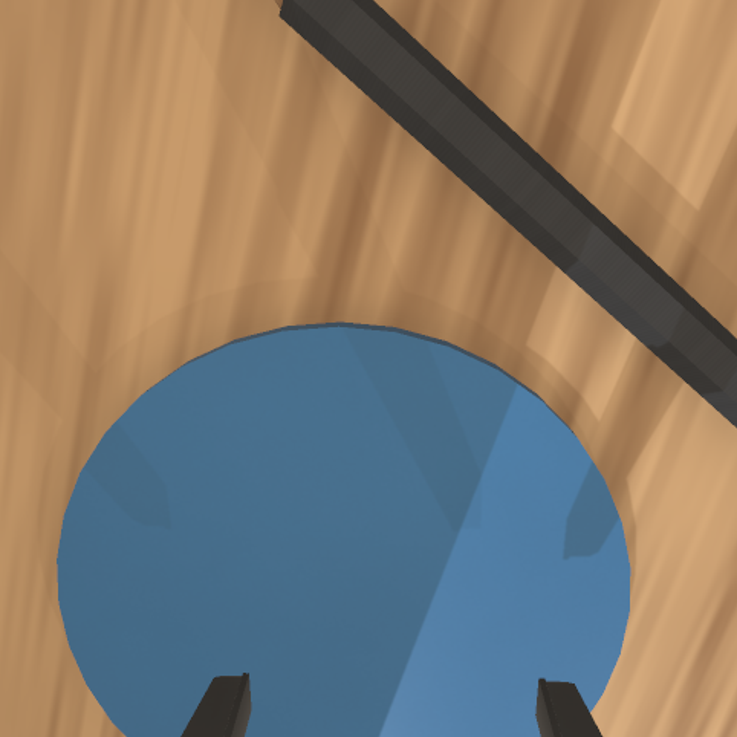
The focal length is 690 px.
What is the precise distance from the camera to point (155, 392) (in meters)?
0.115

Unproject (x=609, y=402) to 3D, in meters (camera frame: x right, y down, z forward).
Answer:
(0.041, 0.006, 0.117)

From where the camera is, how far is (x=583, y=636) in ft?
0.408

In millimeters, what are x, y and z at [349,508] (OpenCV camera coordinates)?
(-3, 24, 119)

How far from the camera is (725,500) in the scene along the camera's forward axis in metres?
0.121

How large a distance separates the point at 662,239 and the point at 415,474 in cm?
5.5

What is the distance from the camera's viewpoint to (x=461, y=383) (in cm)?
11.3

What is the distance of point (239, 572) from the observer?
12.4 centimetres

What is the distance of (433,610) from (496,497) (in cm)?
2.5

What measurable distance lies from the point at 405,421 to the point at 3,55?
0.273 ft

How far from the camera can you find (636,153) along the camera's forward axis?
10.6cm

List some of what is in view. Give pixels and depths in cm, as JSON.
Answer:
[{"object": "pencil", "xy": [535, 201], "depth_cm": 10.0}, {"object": "coaster", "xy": [344, 566], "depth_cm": 12.2}]

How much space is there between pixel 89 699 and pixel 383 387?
0.088 metres

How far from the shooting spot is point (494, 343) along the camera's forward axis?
0.115 m

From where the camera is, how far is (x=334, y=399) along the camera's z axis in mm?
114
